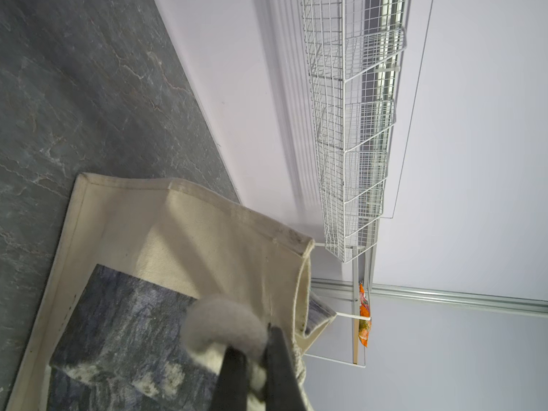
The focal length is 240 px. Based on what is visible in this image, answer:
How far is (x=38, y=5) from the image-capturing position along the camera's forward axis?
24.1 centimetres

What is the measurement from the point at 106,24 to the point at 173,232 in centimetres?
31.2

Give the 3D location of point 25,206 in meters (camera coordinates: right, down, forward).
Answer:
(-0.258, 0.001, 0.227)

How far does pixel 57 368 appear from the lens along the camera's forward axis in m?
0.193

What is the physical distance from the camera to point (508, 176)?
1.858 ft

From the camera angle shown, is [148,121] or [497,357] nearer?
[148,121]

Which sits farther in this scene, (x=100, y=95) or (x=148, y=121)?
(x=148, y=121)

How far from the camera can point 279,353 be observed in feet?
0.259

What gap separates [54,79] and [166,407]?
1.105ft

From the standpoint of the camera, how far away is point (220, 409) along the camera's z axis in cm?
5.9

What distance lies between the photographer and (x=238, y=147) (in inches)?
25.79

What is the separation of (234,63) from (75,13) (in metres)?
0.282

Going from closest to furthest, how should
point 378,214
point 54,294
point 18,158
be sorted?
point 18,158 < point 54,294 < point 378,214

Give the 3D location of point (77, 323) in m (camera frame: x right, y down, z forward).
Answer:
(-0.177, 0.100, 0.203)

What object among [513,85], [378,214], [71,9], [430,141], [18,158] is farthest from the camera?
[378,214]

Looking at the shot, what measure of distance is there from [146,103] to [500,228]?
2.833ft

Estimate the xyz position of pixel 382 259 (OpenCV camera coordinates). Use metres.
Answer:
(0.360, 0.171, 0.869)

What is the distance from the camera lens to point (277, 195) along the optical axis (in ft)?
2.518

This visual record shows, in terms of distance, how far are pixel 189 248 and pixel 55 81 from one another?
0.246 meters

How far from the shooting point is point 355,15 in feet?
1.360

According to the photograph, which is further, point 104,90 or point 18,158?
point 104,90

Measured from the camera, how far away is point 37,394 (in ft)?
0.739

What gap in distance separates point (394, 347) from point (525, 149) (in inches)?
27.57
